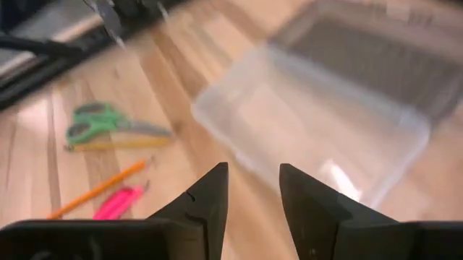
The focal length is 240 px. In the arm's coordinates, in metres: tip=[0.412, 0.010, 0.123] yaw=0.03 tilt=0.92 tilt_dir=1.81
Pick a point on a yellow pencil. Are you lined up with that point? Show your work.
Yellow pencil: pixel (160, 141)
Spot straight below the gripper: (282, 221)
Error right in the picture ~ -0.152 m
Error up in the picture ~ 0.111 m
Picture right, in the arm's axes = (cos(yaw), sin(yaw)) = (cos(0.03), sin(0.03)) = (1.000, 0.030)
Picture up, in the arm's axes = (-sin(yaw), cos(yaw)) = (-0.030, 1.000)
Move = error right * picture right + error up * picture up = -0.152 * (1.000, 0.030) + 0.111 * (-0.030, 1.000) = (-0.155, 0.106) m
Target = tip + move = (0.412, 0.010) + (-0.155, 0.106) = (0.257, 0.116) m
Length of the move = sqrt((-0.155)**2 + 0.106**2) = 0.188 m
Lined up (within 0.02 m)? 0.188 >= 0.02, so no
